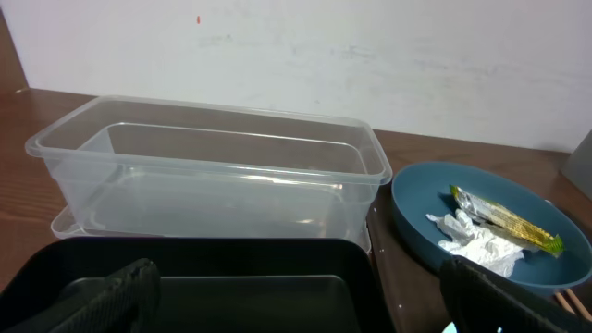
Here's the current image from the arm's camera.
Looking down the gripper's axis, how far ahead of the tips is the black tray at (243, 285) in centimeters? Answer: ~12.5 centimeters
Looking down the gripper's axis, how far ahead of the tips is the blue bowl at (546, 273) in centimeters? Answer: ~14.8 centimeters
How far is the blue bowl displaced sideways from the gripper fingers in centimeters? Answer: 24.5 centimeters right
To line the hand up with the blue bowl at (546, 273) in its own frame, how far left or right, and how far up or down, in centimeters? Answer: 24.5 centimeters right and 15.2 centimeters down
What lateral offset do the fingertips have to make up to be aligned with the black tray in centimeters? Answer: 4.9 centimeters left
